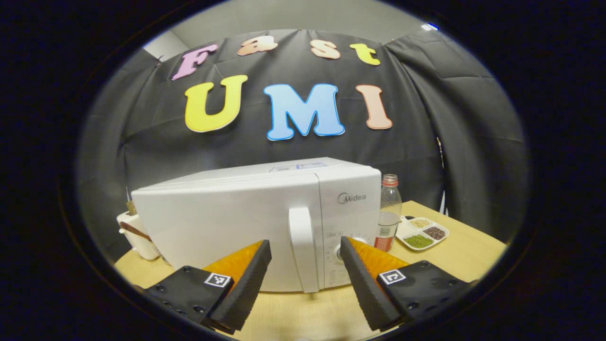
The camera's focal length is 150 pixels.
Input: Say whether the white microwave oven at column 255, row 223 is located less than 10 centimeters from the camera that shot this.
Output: no
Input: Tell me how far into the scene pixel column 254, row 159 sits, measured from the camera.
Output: I'd say 60.7 centimeters.
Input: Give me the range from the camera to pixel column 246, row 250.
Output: 11.4 centimeters from the camera.
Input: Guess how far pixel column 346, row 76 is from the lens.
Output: Depth: 65.1 centimeters.
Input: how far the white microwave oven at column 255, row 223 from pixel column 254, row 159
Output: The distance is about 47.8 centimeters.
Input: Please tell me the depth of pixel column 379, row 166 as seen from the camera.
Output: Depth: 66.8 centimeters.
